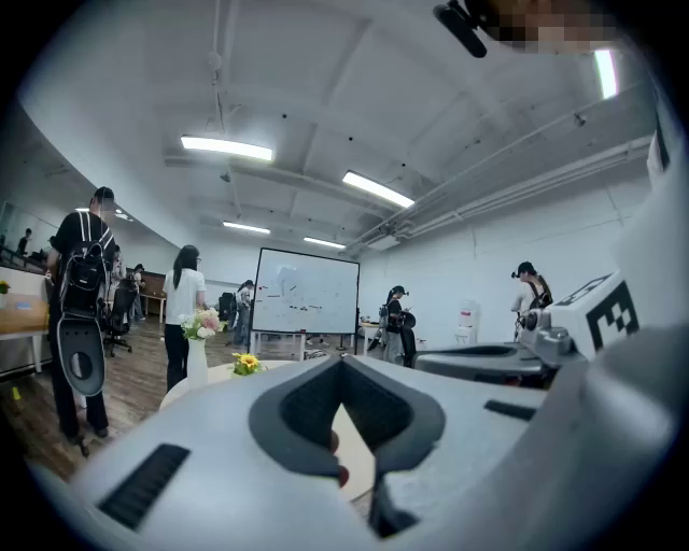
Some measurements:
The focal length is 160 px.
So which is further, the surface at column 363, row 283 or the surface at column 249, row 266? surface at column 363, row 283
So which is further, the surface at column 464, row 180 or the surface at column 315, row 130? surface at column 464, row 180
So which is further, the surface at column 281, row 364 or the surface at column 206, row 251? surface at column 206, row 251
depth from camera for the surface at column 326, row 169
In feet, please. 8.9
